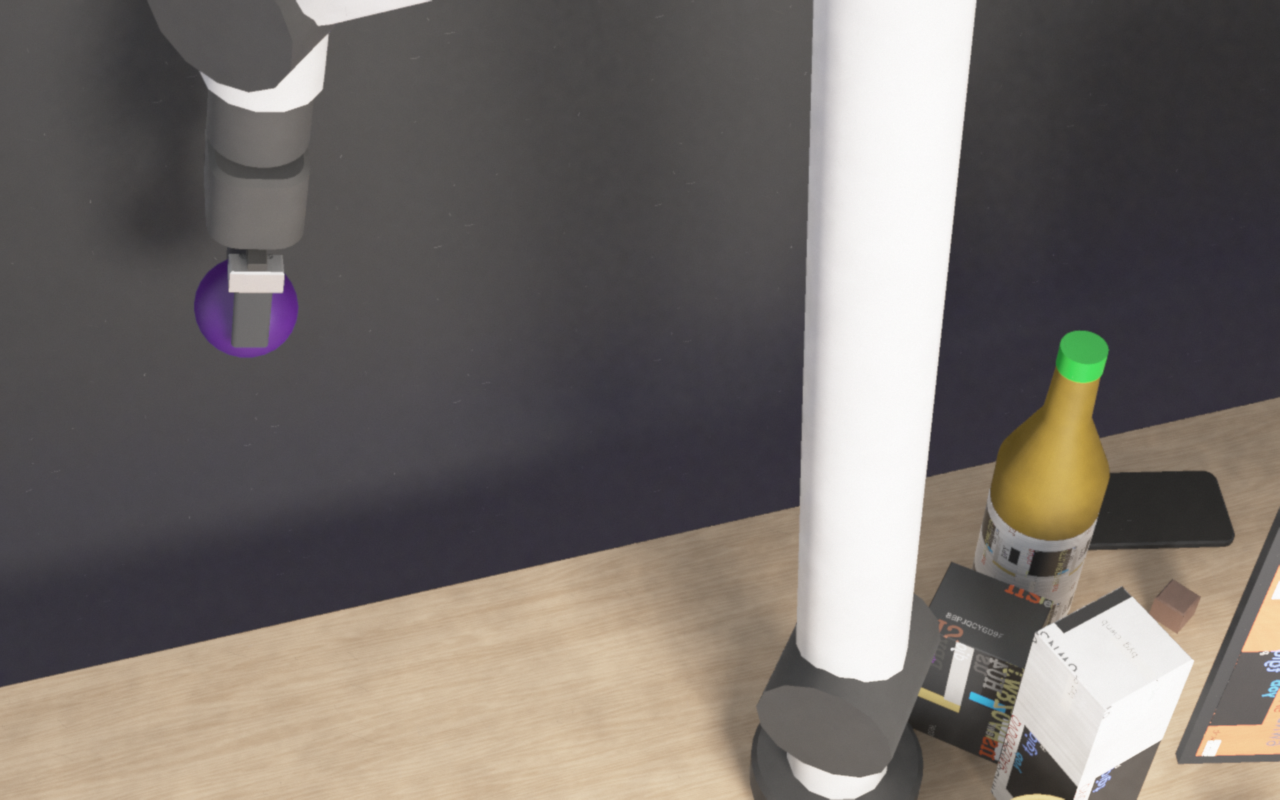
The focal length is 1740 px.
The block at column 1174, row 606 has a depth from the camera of 1.30 m.
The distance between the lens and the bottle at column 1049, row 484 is 1.16 m.
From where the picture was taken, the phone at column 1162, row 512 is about 1.39 m away.
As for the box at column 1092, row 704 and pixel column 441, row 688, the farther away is pixel column 441, row 688.
